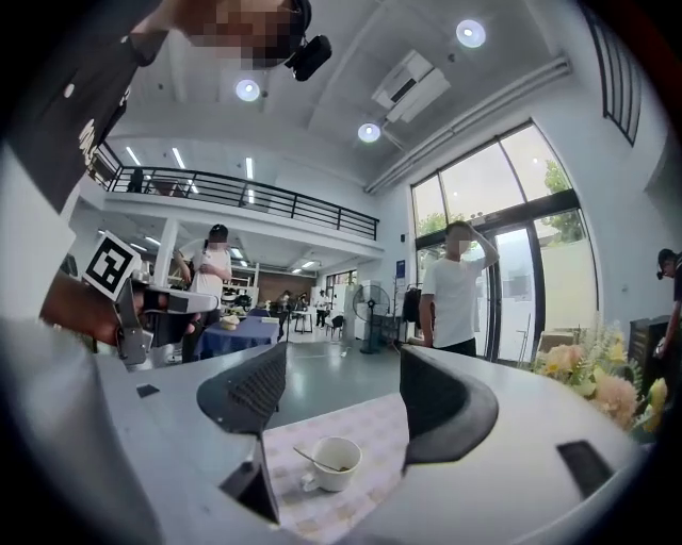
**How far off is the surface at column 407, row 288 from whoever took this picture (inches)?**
137.8 in

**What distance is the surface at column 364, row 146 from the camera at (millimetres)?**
4189 mm

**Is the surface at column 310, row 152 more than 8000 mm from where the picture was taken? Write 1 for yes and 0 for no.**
0

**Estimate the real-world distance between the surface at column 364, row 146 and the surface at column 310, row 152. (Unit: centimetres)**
166.8 cm

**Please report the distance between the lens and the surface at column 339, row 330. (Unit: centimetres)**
524.7 cm

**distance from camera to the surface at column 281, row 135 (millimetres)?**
3643 mm

